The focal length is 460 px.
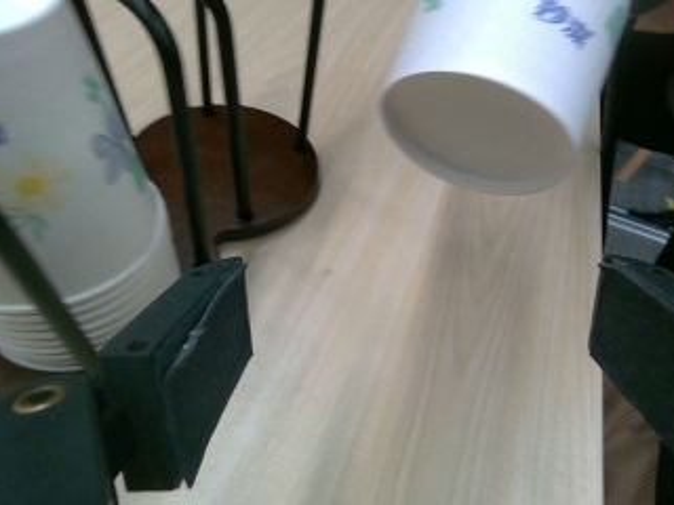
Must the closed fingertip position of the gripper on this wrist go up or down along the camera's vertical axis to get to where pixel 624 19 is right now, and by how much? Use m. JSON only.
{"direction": "up", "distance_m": 0.066}

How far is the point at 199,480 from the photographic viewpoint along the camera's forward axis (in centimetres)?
17.5

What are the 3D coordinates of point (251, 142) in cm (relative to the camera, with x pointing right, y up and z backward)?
(-5.1, 6.7, -28.2)

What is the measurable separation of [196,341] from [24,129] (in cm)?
7.9

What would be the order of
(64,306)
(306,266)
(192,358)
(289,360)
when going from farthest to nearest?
(306,266) → (289,360) → (64,306) → (192,358)

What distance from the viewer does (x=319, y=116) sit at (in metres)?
0.33

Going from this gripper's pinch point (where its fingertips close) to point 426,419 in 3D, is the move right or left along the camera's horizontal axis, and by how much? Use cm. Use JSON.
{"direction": "right", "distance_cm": 2.0}

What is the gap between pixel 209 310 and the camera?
0.08 metres

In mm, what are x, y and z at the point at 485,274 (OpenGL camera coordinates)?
(84, -13, -252)

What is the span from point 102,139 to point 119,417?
0.312ft

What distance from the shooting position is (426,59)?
0.10 metres

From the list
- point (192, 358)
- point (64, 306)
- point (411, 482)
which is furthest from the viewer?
point (411, 482)

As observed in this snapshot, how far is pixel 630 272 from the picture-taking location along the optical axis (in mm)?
79

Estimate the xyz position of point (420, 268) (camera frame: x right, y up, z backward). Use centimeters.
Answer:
(4.6, -0.9, -25.0)

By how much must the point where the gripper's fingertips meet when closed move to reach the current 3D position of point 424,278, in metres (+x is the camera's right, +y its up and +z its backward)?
(0.028, -0.007, -0.133)

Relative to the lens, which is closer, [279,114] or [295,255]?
[295,255]

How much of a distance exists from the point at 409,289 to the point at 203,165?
134 millimetres

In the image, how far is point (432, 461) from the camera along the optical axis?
0.19m

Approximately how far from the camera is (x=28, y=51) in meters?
0.11

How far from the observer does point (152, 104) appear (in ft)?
1.02

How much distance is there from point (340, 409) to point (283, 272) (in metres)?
0.08

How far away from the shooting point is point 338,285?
0.24 meters

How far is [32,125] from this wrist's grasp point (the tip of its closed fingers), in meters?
0.10

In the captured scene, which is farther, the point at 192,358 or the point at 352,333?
the point at 352,333

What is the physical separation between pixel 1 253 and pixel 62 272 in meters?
0.04

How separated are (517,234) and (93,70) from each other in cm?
23.2

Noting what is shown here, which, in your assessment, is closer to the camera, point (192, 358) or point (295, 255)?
point (192, 358)
